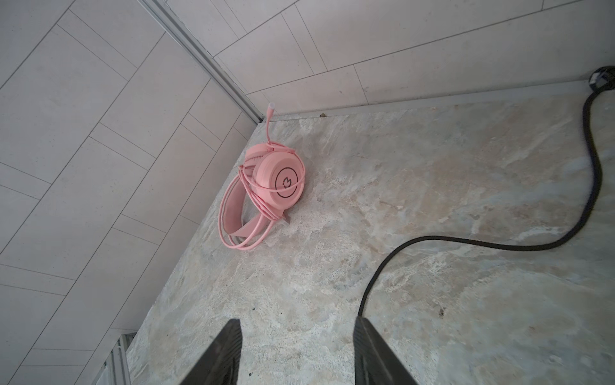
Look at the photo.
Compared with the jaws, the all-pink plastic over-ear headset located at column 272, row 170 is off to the left.
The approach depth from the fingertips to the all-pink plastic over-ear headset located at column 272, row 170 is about 0.285 m.
